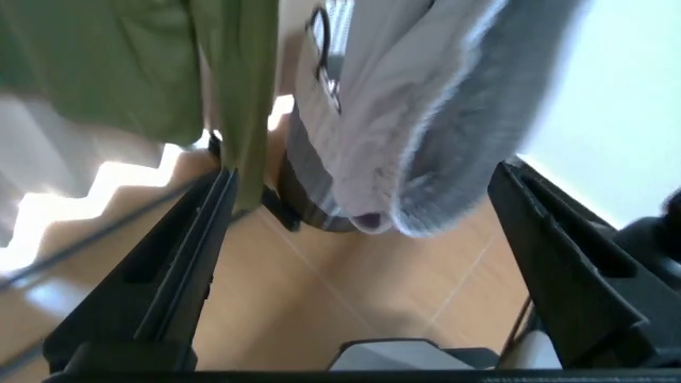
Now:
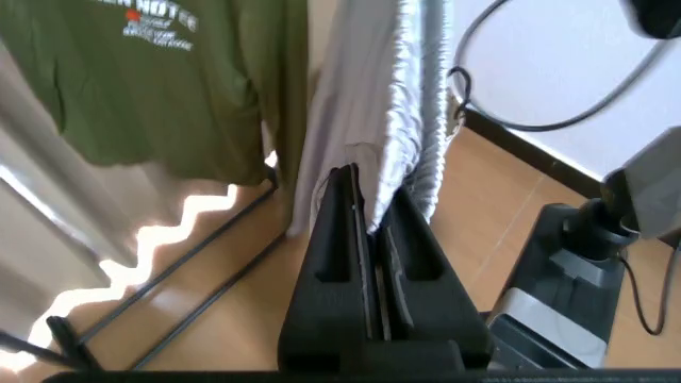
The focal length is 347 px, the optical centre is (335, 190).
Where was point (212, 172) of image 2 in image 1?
[122, 116]
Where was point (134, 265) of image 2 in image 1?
[5, 242]
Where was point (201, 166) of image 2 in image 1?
[105, 105]
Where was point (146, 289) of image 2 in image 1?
[20, 278]
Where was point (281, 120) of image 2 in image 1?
[225, 40]
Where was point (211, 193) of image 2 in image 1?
[137, 161]
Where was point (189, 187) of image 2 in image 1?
[105, 149]
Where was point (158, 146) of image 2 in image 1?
[35, 63]
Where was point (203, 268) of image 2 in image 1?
[112, 256]
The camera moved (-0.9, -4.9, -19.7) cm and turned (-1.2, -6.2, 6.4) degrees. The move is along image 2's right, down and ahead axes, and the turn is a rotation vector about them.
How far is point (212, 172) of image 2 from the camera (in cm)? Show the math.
Match in image 1: (122, 116)
Lens distortion: small
Corrected for the turn = (122, 116) rotated by (1.2, 6.2, -6.4) degrees = (163, 134)
Parallax in x = 163 - 212 = -49 px
Pixels from centre = 163 - 335 = -172 px
Depth = (focal length · move right - pixels from centre · move ahead) / parallax = (347 · (-0.9) - (-172) · (-19.7)) / (-49) = (-312.3 - 3388.4) / (-49) = -3700.7 / (-49) = 75.5 cm
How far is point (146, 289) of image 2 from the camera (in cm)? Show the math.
Match in image 1: (20, 278)
Lens distortion: small
Corrected for the turn = (20, 278) rotated by (1.2, 6.2, -6.4) degrees = (94, 293)
Parallax in x = 94 - 146 = -52 px
Pixels from centre = 94 - 335 = -241 px
Depth = (focal length · move right - pixels from centre · move ahead) / parallax = (347 · (-0.9) - (-241) · (-19.7)) / (-52) = (-312.3 - 4747.7) / (-52) = -5060 / (-52) = 97.3 cm
